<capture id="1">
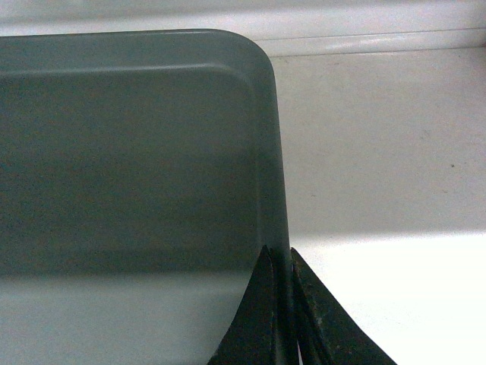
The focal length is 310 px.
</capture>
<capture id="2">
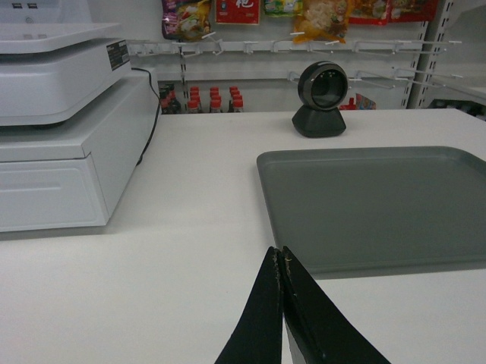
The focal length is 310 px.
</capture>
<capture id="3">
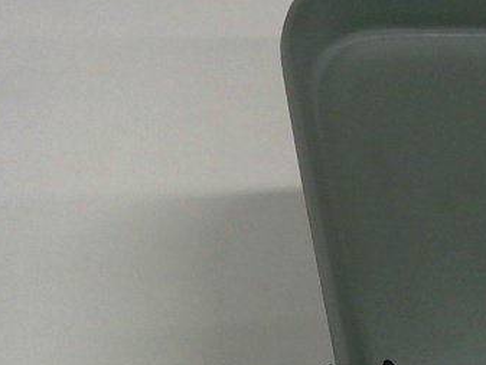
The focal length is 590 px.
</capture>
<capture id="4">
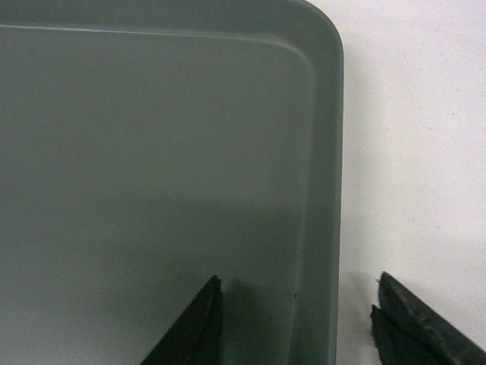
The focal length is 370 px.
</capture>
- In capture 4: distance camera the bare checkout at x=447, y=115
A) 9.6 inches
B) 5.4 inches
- B
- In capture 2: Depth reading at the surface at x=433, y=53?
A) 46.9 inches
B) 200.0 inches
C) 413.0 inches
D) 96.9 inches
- A
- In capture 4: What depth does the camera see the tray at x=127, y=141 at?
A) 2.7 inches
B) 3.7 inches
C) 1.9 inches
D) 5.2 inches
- D
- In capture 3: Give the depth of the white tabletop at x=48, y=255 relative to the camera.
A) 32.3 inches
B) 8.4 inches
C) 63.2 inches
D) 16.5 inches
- B
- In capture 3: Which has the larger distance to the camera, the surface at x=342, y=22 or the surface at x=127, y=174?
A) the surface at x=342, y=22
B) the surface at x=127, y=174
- B
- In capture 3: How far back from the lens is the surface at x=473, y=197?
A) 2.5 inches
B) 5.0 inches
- B
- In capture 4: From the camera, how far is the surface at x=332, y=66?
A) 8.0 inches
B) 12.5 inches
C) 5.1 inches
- C
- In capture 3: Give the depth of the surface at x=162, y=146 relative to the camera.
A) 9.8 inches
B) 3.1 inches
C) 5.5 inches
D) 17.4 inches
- A
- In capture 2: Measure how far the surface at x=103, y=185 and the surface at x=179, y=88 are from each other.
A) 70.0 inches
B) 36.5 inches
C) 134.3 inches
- B
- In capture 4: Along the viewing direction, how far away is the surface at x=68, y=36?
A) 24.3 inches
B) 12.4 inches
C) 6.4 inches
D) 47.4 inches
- C
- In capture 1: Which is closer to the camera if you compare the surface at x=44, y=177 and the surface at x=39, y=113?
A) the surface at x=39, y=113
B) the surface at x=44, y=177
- B
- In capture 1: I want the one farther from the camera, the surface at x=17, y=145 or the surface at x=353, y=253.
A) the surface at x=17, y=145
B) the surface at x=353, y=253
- B
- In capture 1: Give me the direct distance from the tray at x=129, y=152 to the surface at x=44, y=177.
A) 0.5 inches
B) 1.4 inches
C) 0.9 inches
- B
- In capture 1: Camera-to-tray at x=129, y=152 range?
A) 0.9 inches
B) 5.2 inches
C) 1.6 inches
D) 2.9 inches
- B
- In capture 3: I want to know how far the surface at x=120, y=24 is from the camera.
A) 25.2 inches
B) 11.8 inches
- B
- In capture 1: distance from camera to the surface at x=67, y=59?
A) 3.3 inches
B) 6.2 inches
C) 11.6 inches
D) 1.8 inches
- B
